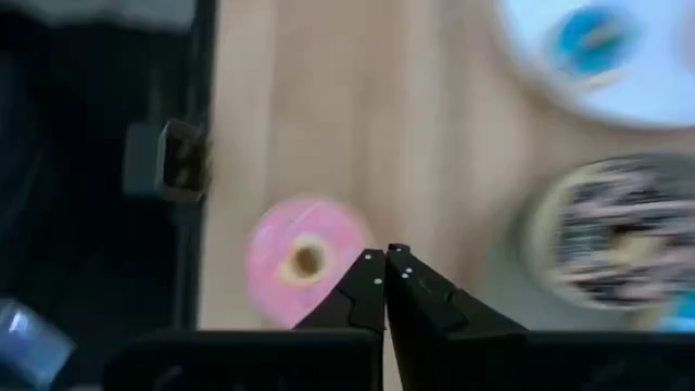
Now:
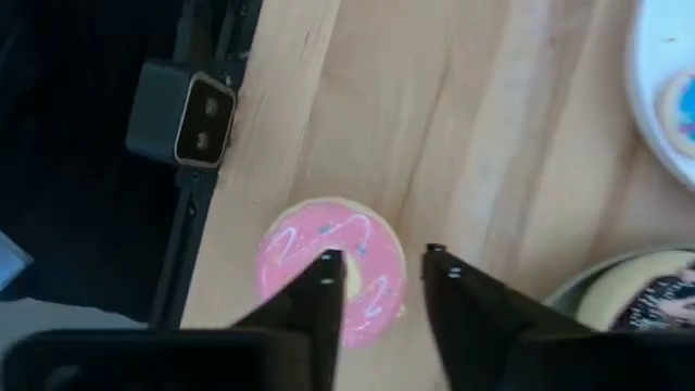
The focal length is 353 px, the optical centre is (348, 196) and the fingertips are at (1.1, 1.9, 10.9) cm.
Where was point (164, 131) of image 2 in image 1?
[150, 169]
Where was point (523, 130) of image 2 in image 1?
[444, 110]
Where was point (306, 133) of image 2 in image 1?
[267, 159]
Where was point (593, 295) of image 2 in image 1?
[540, 219]
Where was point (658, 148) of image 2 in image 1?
[548, 92]
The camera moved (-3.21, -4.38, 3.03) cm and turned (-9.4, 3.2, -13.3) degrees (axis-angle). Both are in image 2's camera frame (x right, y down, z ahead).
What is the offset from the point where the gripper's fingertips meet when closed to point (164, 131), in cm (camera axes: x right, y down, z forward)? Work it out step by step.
In image 1: (150, 169)
Lens distortion: small
Without the rotation = (150, 169) rotated by (9.4, -3.2, 13.3) degrees = (135, 57)
Shift in y = 57 - 131 = -74 px
Pixels from centre = 57 - 196 = -139 px
Depth = (focal length × move down - pixels from centre × move ahead) / shift = (353 × (-4.38) - (-139) × 3.03) / (-74) = (-1546.14 - (-421.17)) / (-74) = -1124.97 / (-74) = 15.2 cm
Right of the camera = (x - centre x) × depth / focal length = (164 - 348) × 15.2 / 353 = -7.9 cm
Down from the camera = (y - centre y) × depth / focal length = (131 - 196) × 15.2 / 353 = -2.8 cm
Offset = (right, down, depth) - fingertips = (-7.9, -2.8, 15.2) - (1.1, 1.9, 10.9) = (-9.0, -4.7, 4.3) cm
Would the fingertips close on that exact spot? no
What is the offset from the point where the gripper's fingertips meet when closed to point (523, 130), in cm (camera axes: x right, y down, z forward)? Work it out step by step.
In image 1: (444, 110)
Lens distortion: small
Without the rotation = (444, 110) rotated by (9.4, -3.2, 13.3) degrees = (452, 72)
Shift in x = 452 - 523 = -71 px
Pixels from centre = 452 - 348 = 104 px
Depth = (focal length × move right - pixels from centre × move ahead) / shift = (353 × (-3.21) - 104 × 3.03) / (-71) = (-1133.13 - 315.12) / (-71) = -1448.25 / (-71) = 20.4 cm
Right of the camera = (x - centre x) × depth / focal length = (523 - 348) × 20.4 / 353 = 10.1 cm
Down from the camera = (y - centre y) × depth / focal length = (130 - 196) × 20.4 / 353 = -3.8 cm
Offset = (right, down, depth) - fingertips = (10.1, -3.8, 20.4) - (1.1, 1.9, 10.9) = (9.0, -5.7, 9.5) cm
Would the fingertips close on that exact spot? no
